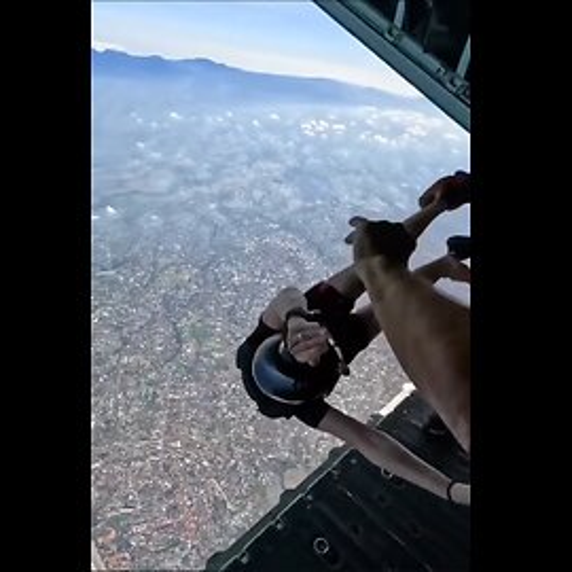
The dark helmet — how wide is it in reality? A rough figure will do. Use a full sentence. The true width of the dark helmet is 0.2 m.
